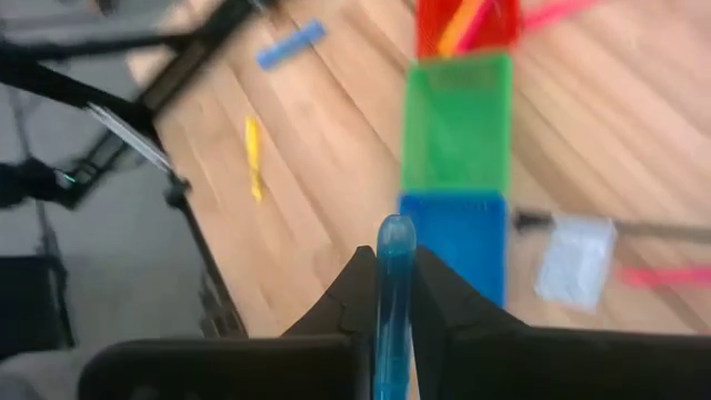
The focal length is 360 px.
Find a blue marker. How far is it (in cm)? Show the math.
Pixel: (270, 56)
Edge pixels: (259, 63), (322, 26)
Size in the image = √((322 - 259)² + (63 - 26)²) = 73 px
Actual size ≈ 12.0 cm
Distance = focal length × actual size / size in the image = 360 × 12.0 / 73 = 59.2 cm
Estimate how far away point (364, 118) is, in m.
0.509
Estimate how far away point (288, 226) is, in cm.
53.9
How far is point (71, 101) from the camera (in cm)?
57.6
